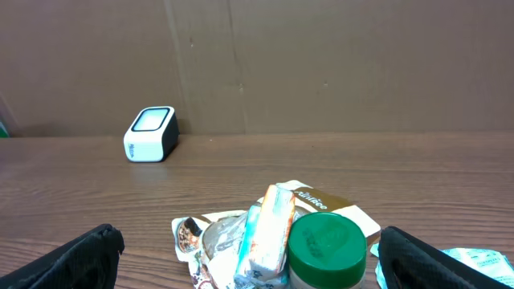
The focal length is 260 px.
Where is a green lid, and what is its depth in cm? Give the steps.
Position in the image: (327, 247)
Edges: (288, 250), (366, 250)
Apparent size = 366 − 288 = 78 px
True size ≈ 6.1 cm
Depth = focal length × true size / apparent size = 260 × 6.1 / 78 = 20.3 cm
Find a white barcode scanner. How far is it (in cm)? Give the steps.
Position in the image: (150, 137)
Edges: (125, 134), (178, 134)
Apparent size = 178 − 125 = 53 px
True size ≈ 11.4 cm
Depth = focal length × true size / apparent size = 260 × 11.4 / 53 = 55.9 cm
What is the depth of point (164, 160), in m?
0.567
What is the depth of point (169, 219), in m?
0.388
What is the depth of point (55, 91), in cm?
74.3
